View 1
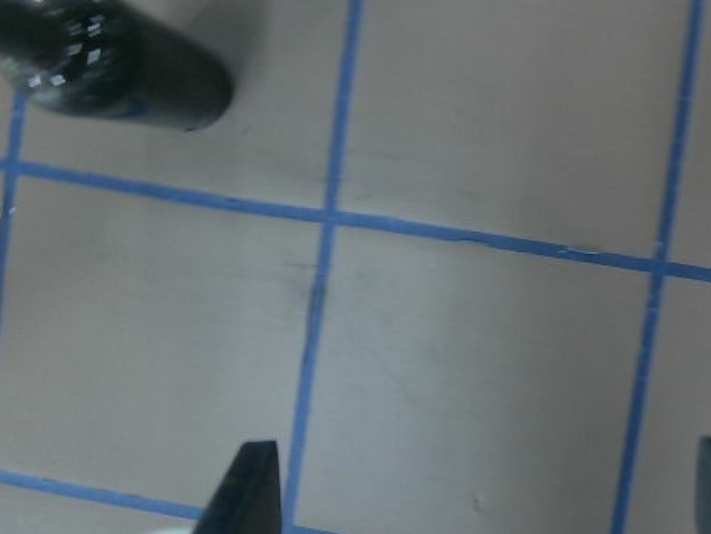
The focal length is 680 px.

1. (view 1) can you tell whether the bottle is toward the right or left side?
left
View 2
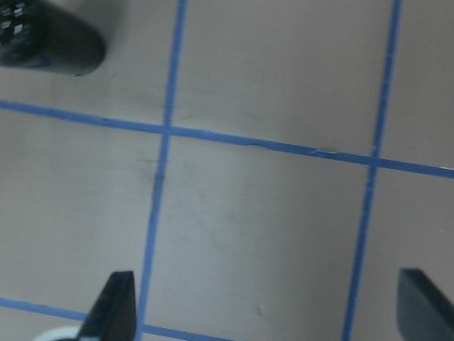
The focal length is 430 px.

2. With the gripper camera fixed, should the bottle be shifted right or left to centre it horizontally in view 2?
right
